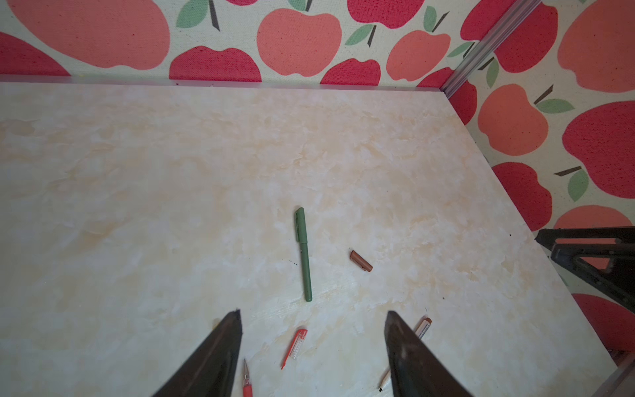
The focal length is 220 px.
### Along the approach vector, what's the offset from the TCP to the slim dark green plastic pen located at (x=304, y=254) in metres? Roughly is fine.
0.21 meters

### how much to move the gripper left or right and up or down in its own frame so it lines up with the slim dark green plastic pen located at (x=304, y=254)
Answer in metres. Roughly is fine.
0.01 meters left, 0.15 meters down

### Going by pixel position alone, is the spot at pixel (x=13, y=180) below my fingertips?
no

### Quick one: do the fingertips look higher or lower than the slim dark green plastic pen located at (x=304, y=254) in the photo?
lower

